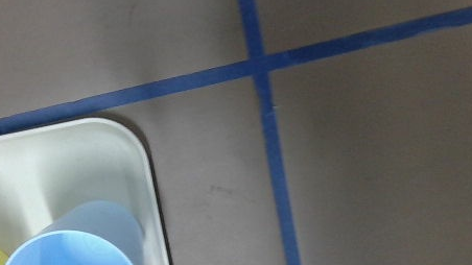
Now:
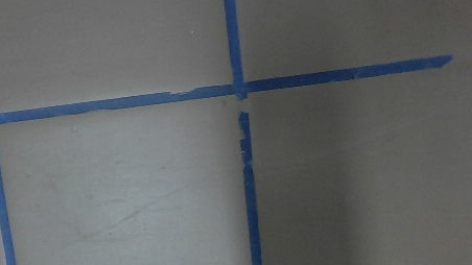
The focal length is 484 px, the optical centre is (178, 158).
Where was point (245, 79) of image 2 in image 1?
out of view
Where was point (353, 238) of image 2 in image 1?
out of view
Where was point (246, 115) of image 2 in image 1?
out of view
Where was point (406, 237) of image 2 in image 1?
out of view
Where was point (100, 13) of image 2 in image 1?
out of view
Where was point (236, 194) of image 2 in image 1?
out of view
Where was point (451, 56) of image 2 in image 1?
out of view
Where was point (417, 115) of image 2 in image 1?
out of view
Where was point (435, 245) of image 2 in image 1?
out of view
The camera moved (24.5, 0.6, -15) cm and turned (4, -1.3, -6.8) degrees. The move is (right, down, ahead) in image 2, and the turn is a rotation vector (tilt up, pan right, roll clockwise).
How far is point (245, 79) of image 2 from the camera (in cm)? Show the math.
Same point in image 1: out of view, so can't triangulate
Depth ≈ 43.8 cm
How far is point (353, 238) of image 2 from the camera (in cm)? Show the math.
Same point in image 1: out of view, so can't triangulate
Depth ≈ 45.4 cm
